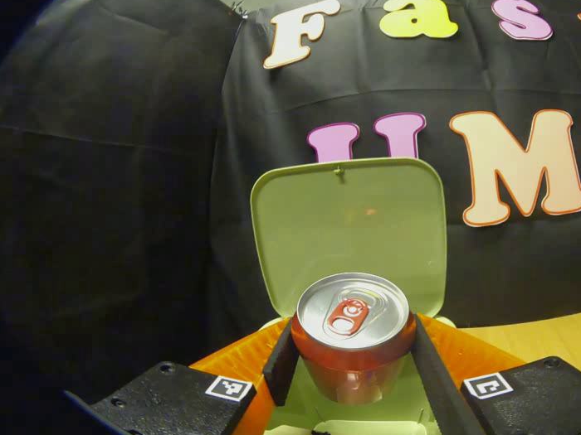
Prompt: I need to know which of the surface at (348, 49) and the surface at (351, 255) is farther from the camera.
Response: the surface at (348, 49)

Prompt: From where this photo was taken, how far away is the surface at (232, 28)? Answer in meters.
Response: ~0.75 meters

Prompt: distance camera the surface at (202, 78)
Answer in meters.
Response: ~0.69 meters

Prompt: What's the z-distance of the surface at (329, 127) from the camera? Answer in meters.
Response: ~0.64 meters

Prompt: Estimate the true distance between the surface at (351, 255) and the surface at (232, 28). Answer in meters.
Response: ~1.02 meters

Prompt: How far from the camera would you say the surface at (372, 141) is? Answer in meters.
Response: ~0.59 meters

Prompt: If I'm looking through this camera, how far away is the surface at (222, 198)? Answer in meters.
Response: ~0.82 meters

